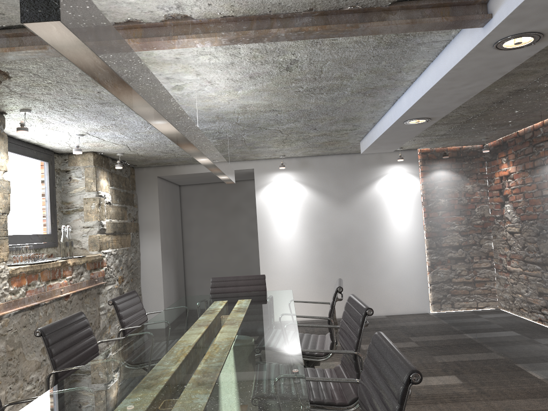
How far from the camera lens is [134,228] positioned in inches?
238

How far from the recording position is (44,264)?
3712 mm

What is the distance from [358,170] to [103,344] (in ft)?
12.2

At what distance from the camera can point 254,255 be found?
25.0 ft

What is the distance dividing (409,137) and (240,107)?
182 centimetres

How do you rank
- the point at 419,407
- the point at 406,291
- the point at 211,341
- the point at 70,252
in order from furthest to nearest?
the point at 406,291 → the point at 70,252 → the point at 419,407 → the point at 211,341

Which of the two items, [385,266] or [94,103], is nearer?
[94,103]

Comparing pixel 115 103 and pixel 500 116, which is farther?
pixel 500 116

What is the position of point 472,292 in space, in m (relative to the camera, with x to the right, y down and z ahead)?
(1.98, 0.87, 4.72)

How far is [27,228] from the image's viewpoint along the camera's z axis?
4.27 metres

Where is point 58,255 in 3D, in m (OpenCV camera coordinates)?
(-2.17, 0.50, 4.79)

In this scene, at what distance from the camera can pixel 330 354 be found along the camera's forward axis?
9.62ft

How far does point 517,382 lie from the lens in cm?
344

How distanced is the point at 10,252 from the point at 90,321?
1255mm

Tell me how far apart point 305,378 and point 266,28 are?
1.45 meters

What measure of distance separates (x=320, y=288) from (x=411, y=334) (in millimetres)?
1447

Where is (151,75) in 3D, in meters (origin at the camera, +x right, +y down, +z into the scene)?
(-0.38, -0.41, 1.48)

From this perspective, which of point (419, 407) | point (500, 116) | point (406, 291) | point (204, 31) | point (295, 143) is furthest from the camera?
point (406, 291)

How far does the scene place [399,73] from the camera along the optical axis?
2978 mm

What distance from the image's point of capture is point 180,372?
1.79 metres

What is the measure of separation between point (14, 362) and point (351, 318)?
238 cm

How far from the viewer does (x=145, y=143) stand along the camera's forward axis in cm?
471
